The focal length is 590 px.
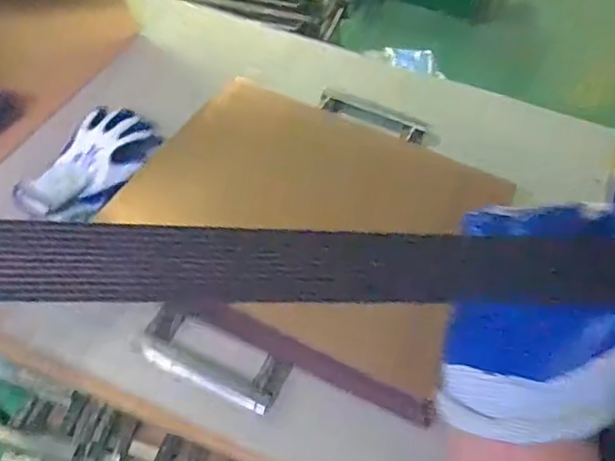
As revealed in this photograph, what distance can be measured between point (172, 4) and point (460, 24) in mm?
1487

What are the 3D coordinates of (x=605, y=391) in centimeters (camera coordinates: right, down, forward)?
(12.6, 6.8, 24.8)

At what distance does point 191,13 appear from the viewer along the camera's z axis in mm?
1016

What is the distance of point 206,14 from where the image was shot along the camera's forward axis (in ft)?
3.370

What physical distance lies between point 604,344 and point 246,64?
0.942m

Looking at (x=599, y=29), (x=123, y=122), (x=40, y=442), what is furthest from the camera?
(x=599, y=29)

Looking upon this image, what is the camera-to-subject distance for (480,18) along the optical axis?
2.147m

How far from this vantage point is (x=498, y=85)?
2204mm

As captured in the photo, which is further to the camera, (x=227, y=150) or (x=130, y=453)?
(x=130, y=453)

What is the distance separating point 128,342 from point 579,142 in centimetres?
71.7

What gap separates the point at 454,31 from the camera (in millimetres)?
2215

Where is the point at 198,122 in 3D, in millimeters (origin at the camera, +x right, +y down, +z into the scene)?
(-138, -137, 742)

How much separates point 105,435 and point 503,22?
6.097 ft

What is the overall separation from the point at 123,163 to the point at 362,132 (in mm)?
339

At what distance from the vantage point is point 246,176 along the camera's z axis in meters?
0.766

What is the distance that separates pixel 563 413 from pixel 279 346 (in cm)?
43.6

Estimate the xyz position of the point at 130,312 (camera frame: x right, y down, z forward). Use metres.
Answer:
(-0.209, 0.097, 0.691)

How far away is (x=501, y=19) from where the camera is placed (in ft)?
6.927

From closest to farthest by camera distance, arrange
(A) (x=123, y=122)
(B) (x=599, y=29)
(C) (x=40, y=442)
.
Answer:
1. (A) (x=123, y=122)
2. (C) (x=40, y=442)
3. (B) (x=599, y=29)

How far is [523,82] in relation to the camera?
7.017 feet

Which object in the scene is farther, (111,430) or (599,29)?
(599,29)

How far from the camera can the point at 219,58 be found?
1.062m

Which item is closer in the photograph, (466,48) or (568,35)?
(568,35)
